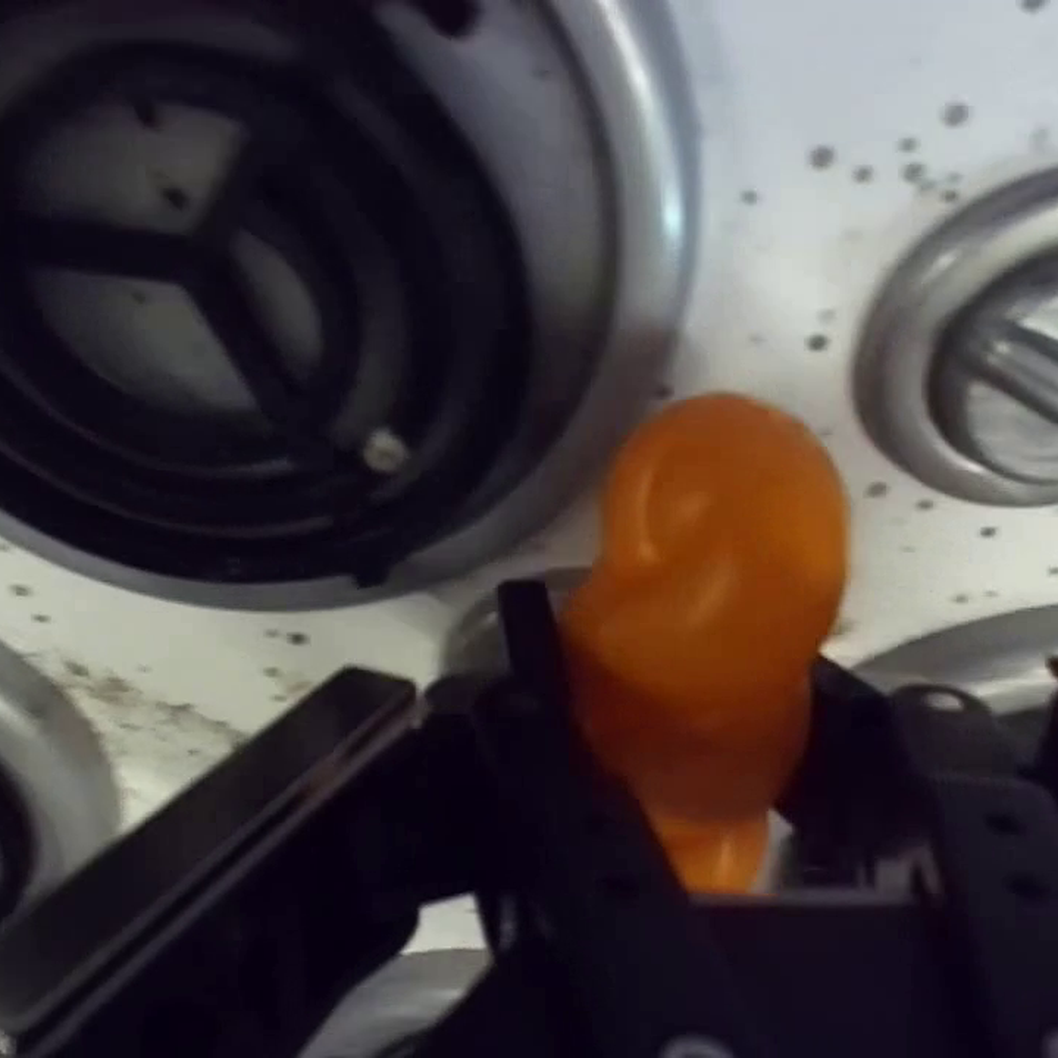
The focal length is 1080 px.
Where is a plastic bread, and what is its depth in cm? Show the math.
Pixel: (723, 544)
Edge pixels: (564, 602), (810, 667)
Size in pixels = √((810 - 564)² + (667 - 602)²) = 254 px
Actual size ≈ 3.3 cm
Distance = focal length · actual size / size in pixels = 1080 · 3.3 / 254 = 14.0 cm
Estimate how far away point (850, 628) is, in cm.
19.4
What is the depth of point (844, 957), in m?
0.088
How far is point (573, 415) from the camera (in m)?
0.159
